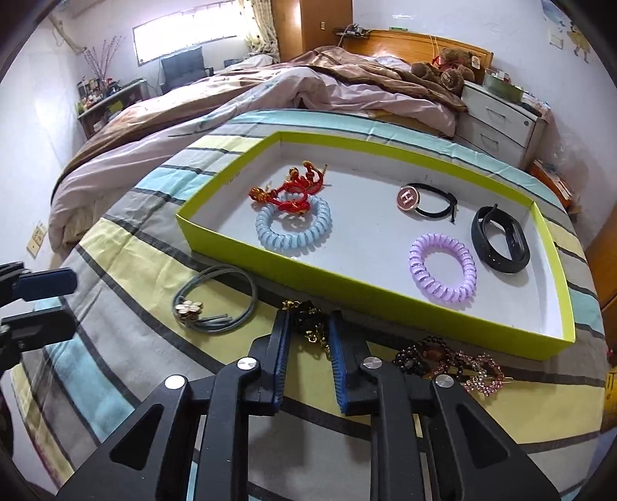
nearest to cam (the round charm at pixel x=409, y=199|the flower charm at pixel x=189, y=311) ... the flower charm
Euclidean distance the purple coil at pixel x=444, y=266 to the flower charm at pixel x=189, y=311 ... 16.3cm
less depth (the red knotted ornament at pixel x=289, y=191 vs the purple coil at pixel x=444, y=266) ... the purple coil
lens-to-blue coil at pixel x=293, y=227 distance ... 17.1cm
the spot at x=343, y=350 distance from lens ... 8.7cm
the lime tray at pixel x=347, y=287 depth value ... 11.2cm
